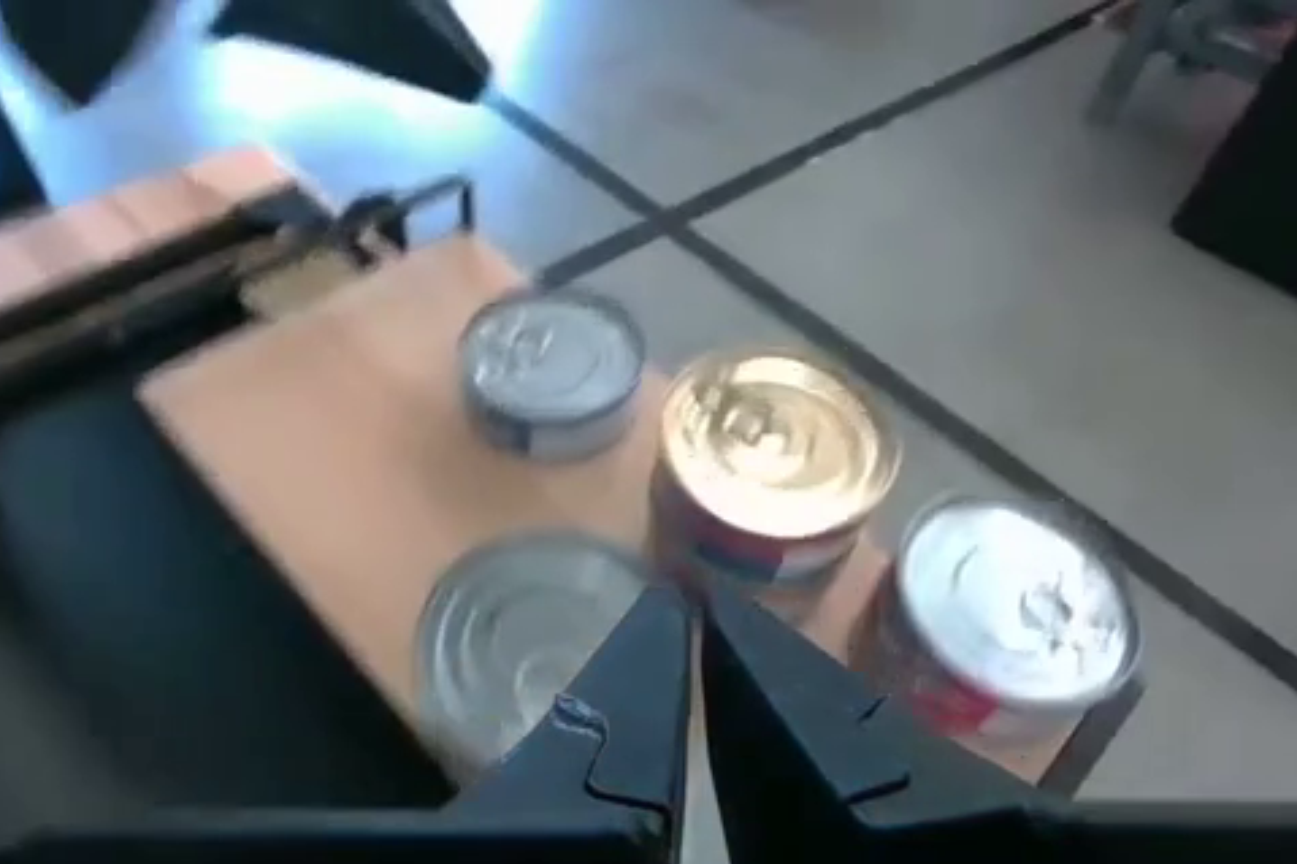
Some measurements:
the silver-lidded can at [551, 353] camera depth: 40.5 cm
the silver-lidded can at [551, 353] est. width: 7.9 cm
dist the tin lid at [1014, 597] to the silver-lidded can at [551, 353]: 22.1 cm
